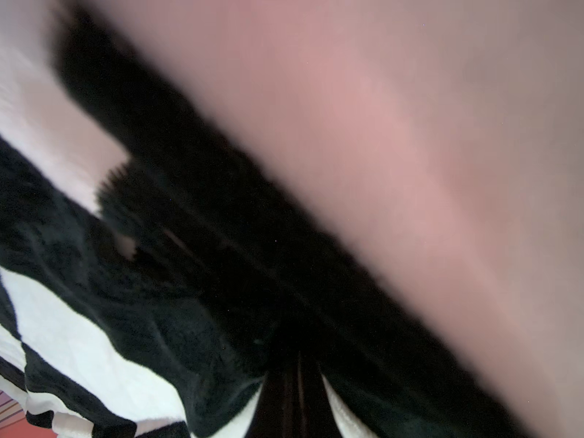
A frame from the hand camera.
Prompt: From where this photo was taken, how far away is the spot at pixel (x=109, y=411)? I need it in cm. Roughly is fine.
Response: 26 cm

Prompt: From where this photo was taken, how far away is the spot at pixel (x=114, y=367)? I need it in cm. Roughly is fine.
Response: 19 cm

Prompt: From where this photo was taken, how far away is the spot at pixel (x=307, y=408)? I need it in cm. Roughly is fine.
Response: 6 cm

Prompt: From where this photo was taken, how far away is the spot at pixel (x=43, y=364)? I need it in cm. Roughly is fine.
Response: 26 cm

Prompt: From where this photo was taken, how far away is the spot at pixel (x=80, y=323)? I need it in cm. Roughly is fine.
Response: 17 cm

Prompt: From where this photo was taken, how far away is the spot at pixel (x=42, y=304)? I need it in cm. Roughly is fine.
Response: 18 cm

